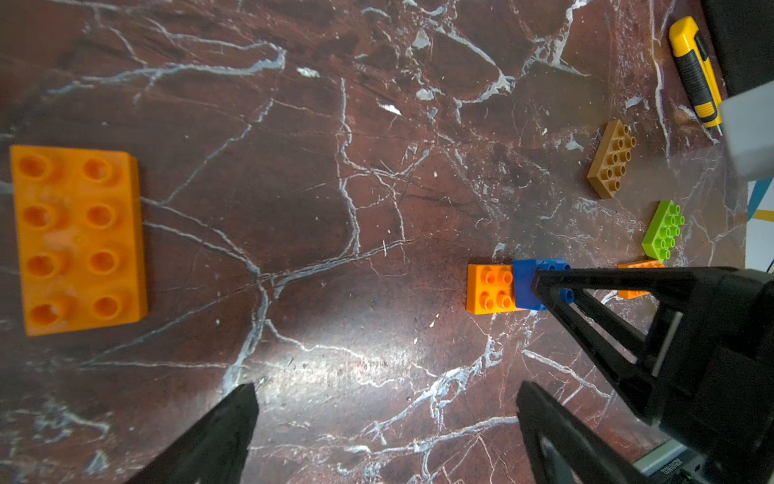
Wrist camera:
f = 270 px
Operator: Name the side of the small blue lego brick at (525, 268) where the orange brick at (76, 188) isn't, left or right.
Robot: Right.
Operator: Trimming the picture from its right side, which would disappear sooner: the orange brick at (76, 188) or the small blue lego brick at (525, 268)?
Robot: The small blue lego brick.
